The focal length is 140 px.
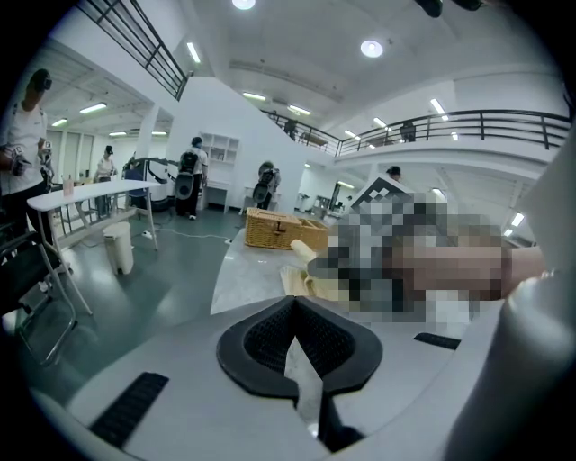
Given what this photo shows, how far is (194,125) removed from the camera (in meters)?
2.54

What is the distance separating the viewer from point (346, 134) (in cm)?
660.8

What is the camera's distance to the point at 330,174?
6.53 m

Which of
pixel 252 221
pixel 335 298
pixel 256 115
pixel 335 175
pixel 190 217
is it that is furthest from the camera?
pixel 335 175

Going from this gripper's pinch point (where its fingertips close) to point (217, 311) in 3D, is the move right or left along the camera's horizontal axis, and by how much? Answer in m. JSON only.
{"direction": "left", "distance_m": 0.127}

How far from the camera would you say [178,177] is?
1.84 m

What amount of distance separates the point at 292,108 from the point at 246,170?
19.841 ft

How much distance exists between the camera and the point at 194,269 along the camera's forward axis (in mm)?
1198

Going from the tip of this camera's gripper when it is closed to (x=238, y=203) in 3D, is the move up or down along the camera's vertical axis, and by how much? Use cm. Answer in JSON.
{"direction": "up", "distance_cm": 77.1}

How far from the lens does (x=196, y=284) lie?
1.04 meters

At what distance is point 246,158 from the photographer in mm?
3242

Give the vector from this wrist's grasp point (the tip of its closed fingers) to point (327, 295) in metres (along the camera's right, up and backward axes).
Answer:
(0.046, -0.050, -0.086)

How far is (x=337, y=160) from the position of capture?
5.24 meters

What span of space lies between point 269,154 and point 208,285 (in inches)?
136.45

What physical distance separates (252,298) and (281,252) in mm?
210

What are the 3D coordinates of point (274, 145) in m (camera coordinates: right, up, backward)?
(-0.506, 2.298, -3.375)

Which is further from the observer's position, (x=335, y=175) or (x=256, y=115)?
(x=335, y=175)

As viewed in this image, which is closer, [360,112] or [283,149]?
[283,149]

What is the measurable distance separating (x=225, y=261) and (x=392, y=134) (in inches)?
202.92

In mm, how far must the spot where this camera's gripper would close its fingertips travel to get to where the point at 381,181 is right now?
143

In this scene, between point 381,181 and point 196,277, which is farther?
point 196,277

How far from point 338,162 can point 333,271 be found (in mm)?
5993

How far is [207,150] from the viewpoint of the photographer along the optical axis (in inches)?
111.73

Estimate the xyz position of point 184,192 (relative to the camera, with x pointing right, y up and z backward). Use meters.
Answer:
(-1.867, 0.642, -1.965)

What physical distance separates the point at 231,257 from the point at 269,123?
4.08 meters

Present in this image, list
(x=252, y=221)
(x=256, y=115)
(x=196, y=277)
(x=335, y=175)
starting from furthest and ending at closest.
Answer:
(x=335, y=175) > (x=256, y=115) > (x=196, y=277) > (x=252, y=221)

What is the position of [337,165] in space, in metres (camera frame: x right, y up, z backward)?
(1.866, 2.685, -5.263)
